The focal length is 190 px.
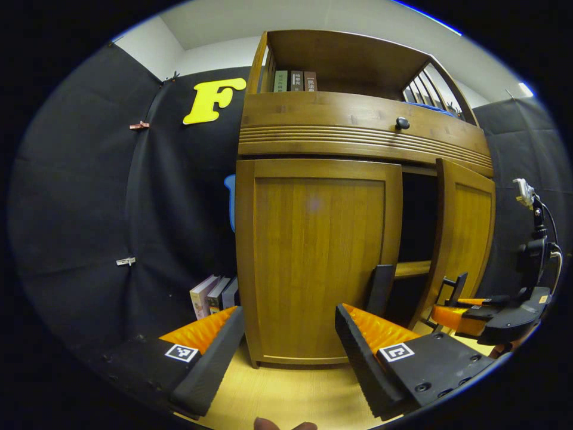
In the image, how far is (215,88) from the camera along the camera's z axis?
70.8cm

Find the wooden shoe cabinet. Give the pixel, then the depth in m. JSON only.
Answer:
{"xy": [362, 137], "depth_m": 0.279}

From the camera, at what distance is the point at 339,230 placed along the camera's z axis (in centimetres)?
29.6

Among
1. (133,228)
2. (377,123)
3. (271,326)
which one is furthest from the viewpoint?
(133,228)

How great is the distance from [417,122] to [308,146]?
233 millimetres

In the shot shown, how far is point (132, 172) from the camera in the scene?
0.651 metres

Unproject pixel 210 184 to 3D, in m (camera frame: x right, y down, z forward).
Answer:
(-0.314, -0.142, 0.737)

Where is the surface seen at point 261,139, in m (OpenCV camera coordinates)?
(-0.041, -0.143, 0.294)

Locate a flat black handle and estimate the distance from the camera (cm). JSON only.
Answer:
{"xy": [380, 289], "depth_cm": 27.5}

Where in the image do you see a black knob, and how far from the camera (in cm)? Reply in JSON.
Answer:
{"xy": [402, 123], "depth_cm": 25.3}

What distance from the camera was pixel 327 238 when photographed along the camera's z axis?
0.299 metres

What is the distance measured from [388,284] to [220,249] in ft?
2.159

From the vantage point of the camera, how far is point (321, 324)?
312mm

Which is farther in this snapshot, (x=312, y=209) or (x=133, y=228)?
(x=133, y=228)

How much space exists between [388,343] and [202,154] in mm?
864

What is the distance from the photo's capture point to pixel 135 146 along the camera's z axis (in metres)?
0.642

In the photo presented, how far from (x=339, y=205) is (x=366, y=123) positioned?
17.4cm

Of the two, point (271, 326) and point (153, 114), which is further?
point (153, 114)

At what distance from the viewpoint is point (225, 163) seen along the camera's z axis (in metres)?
0.729

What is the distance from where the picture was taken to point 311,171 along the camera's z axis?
0.953 feet
